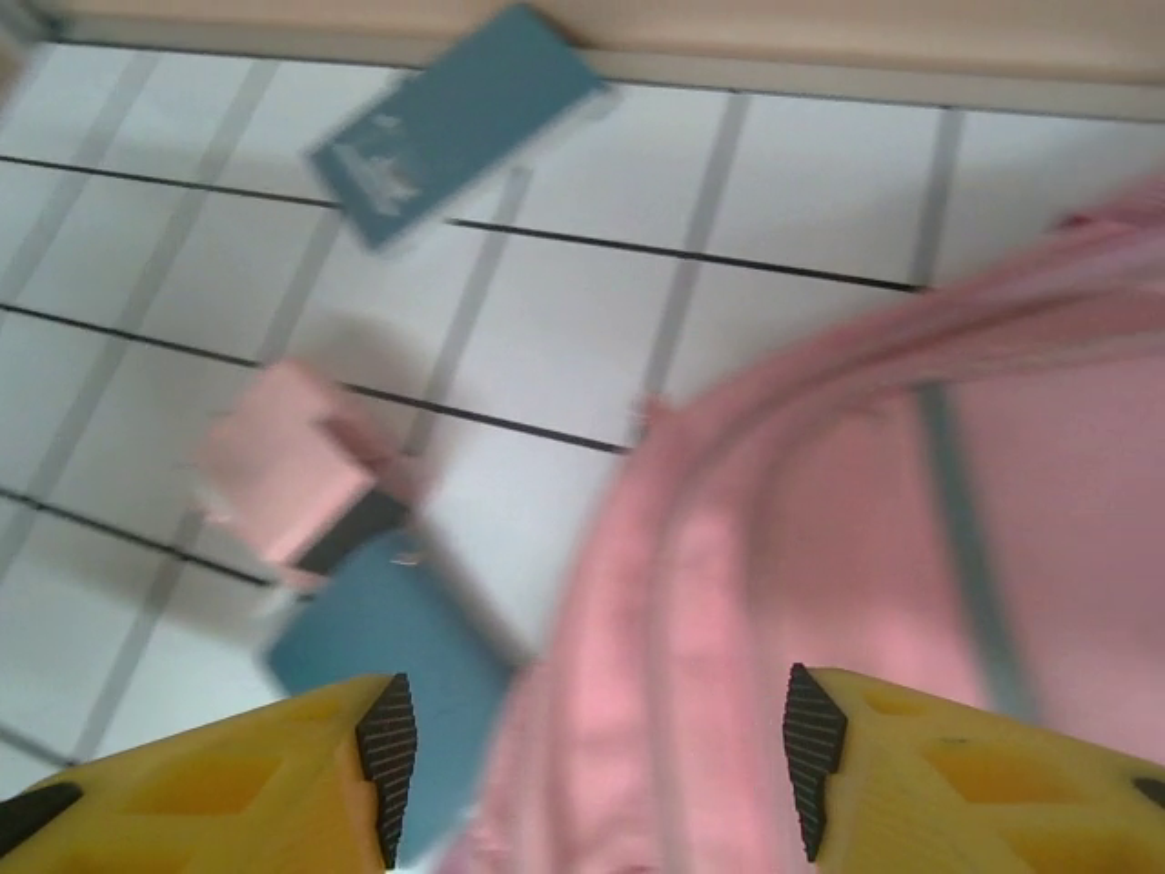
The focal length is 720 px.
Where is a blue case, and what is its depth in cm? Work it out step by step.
Location: (512, 81)
Edge pixels: (342, 207), (564, 45)
Span in the image = √((564 - 342)² + (207 - 45)²) = 275 px
Physical span ≈ 14.5 cm
Distance from the camera = focal length × physical span / span in the image = 720 × 14.5 / 275 = 38.0 cm
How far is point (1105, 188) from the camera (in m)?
0.303
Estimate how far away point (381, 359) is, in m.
0.353
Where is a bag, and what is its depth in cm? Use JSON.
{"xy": [823, 527], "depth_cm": 23.9}
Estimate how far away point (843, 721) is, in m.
0.074
